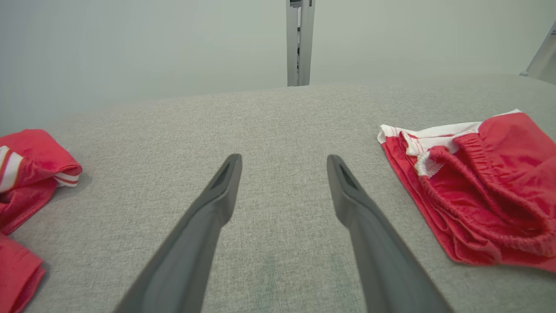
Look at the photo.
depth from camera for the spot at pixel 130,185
I'd say 0.204 metres.
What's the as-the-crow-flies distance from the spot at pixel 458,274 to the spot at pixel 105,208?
Roughly 0.286 metres.
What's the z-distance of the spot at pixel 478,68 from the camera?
That's 0.749 metres.
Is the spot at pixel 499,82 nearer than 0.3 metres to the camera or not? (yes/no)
No.
